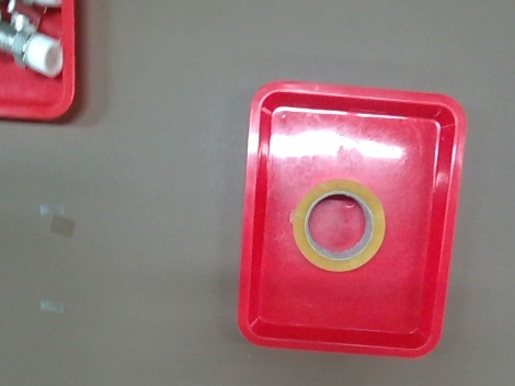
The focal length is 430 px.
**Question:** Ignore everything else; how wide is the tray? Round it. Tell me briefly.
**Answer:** The physical width of the tray comes out to 26 centimetres.

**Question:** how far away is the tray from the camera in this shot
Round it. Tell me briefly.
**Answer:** Measured from the camera, the tray is 57 centimetres away.

